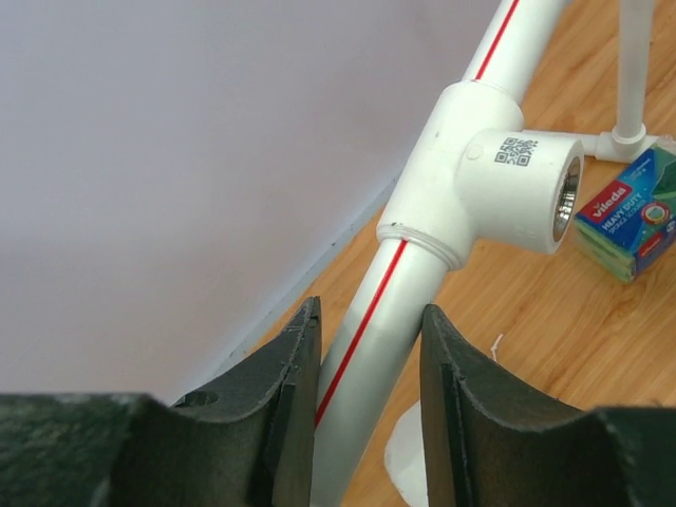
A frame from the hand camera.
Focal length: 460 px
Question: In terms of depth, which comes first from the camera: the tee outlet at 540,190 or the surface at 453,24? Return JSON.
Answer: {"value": "tee outlet at 540,190"}

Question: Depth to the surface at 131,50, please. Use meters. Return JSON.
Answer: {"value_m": 0.43}

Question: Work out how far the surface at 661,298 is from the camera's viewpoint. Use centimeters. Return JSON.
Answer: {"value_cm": 44}

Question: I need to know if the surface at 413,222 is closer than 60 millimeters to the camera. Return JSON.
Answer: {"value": false}

